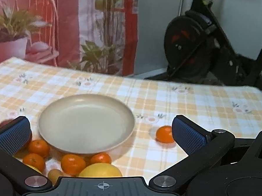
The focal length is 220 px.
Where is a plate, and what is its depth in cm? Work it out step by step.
Pixel: (86, 125)
Endpoints: (38, 122), (135, 126)
Size in the image = √((135 − 38)² + (126 − 122)²) = 97 px
Physical size ≈ 19.5 cm
Depth = focal length × physical size / size in the image = 220 × 19.5 / 97 = 44.2 cm
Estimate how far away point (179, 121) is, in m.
0.122
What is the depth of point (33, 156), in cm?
32.4
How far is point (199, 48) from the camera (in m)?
1.352
